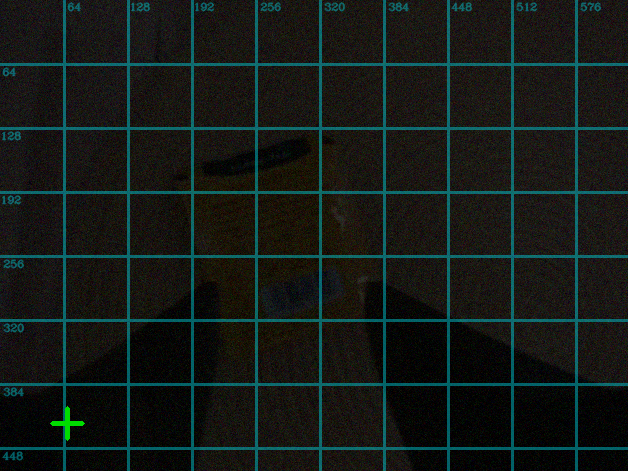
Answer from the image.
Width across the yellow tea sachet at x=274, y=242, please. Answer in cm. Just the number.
6.6
